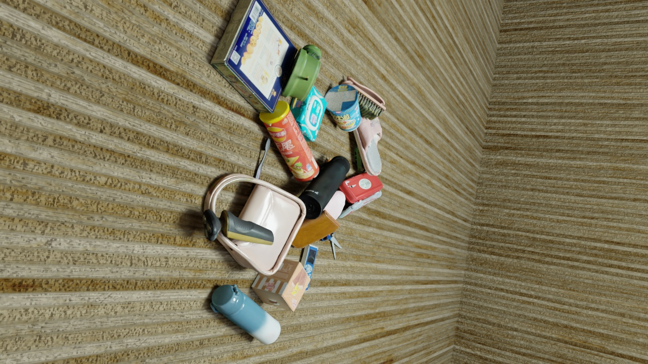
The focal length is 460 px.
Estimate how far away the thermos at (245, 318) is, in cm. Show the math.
Edge pixels: (213, 291), (279, 334)
Real size across the view: about 17.8 cm
Apparent size = sqrt((279 - 213)^2 + (334 - 291)^2) = 79 px
Distance from the camera = focal length * real size / apparent size = 460 * 17.8 / 79 = 103.6 cm
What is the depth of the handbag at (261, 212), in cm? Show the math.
Edge pixels: (204, 198), (292, 242)
Real size across the view: about 21.4 cm
Apparent size = sqrt((292 - 204)^2 + (242 - 198)^2) = 98 px
Distance from the camera = focal length * real size / apparent size = 460 * 21.4 / 98 = 100.4 cm
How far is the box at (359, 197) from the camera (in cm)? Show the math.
Edge pixels: (338, 217), (381, 194)
Real size across the view: about 15.7 cm
Apparent size = sqrt((381 - 338)^2 + (217 - 194)^2) = 49 px
Distance from the camera = focal length * real size / apparent size = 460 * 15.7 / 49 = 147.4 cm
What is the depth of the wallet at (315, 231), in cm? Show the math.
Edge pixels: (291, 244), (338, 222)
Real size across the view: about 13.3 cm
Apparent size = sqrt((338 - 291)^2 + (244 - 222)^2) = 52 px
Distance from the camera = focal length * real size / apparent size = 460 * 13.3 / 52 = 117.7 cm
